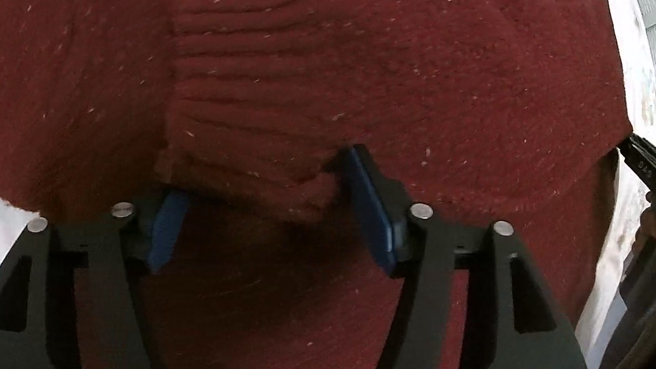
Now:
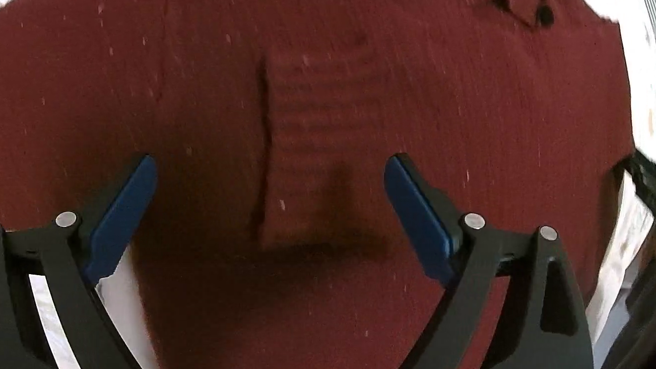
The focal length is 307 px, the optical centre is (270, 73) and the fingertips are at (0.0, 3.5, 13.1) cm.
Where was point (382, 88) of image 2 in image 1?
[311, 37]
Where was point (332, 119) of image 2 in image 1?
[246, 68]
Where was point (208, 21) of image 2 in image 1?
out of view
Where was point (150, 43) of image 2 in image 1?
out of view
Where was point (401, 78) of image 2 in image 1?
[336, 27]
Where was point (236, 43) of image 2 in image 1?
out of view
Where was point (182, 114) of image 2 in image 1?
[88, 68]
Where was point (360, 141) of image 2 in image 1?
[281, 95]
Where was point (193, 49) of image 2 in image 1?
[104, 2]
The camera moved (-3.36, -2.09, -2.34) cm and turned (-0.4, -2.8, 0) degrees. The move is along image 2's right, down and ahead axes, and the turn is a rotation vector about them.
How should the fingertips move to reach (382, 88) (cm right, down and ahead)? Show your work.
In image 1: (311, 37)
Lens distortion: too large to triangulate
Depth ≈ 14.6 cm
Right of the camera ≈ 5.6 cm
Down from the camera ≈ 0.7 cm
From the fingertips = (right, down, depth) - fingertips = (5.6, 0.7, 14.6) - (0.0, 3.5, 13.1) = (5.6, -2.8, 1.5) cm
Between the fingers? no
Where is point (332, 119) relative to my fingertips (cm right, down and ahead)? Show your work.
In image 1: (246, 68)
Lens distortion: small
With the camera's turn undone = (246, 68) rotated by (0.4, 2.8, 0) degrees = (261, 66)
Shift in x = 261 - 332 = -71 px
Pixels from centre = 261 - 270 = -9 px
Depth = (focal length × move right - pixels from centre × move ahead) / shift = (307 × (-3.36) - (-9) × (-2.34)) / (-71) = (-1031.52 - 21.06) / (-71) = -1052.58 / (-71) = 14.8 cm
Right of the camera = (x - centre x) × depth / focal length = (332 - 270) × 14.8 / 307 = 3.0 cm
Down from the camera = (y - centre y) × depth / focal length = (119 - 73) × 14.8 / 307 = 2.2 cm
From the fingertips = (right, down, depth) - fingertips = (3.0, 2.2, 14.8) - (0.0, 3.5, 13.1) = (3.0, -1.3, 1.7) cm
Between the fingers? no
